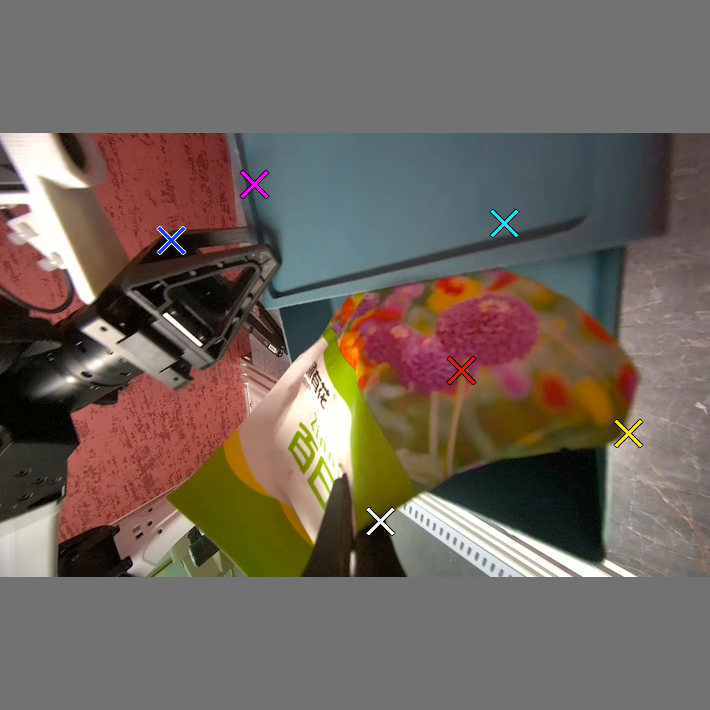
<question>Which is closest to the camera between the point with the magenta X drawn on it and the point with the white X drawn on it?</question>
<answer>the point with the white X drawn on it</answer>
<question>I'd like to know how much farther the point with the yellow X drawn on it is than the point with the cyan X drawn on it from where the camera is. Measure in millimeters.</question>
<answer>154 mm</answer>
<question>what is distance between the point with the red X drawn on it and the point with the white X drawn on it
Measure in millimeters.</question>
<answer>50 mm</answer>
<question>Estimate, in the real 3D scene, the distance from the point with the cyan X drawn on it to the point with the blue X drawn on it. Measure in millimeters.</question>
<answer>215 mm</answer>
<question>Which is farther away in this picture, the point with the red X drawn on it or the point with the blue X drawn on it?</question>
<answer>the point with the blue X drawn on it</answer>
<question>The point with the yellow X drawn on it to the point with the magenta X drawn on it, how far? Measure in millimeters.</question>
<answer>383 mm</answer>
